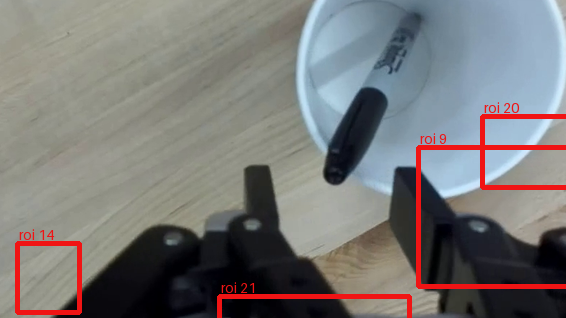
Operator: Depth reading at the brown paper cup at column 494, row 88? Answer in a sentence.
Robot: It's roughly 21.9 cm from the lens.
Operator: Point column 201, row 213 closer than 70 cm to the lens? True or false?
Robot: True
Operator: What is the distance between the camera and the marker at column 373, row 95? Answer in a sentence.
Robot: It's roughly 19.8 cm from the lens.
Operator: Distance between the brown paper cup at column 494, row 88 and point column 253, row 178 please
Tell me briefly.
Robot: Close to 11.7 cm.
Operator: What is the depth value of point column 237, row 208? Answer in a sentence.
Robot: It's roughly 30.1 cm from the lens.
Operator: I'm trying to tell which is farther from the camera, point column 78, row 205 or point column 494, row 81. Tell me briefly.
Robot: Point column 78, row 205, I'd say.
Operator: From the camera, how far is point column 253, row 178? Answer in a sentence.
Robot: I'd estimate 15.6 cm.
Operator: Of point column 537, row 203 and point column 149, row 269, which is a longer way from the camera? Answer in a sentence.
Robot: Point column 537, row 203 is more distant.
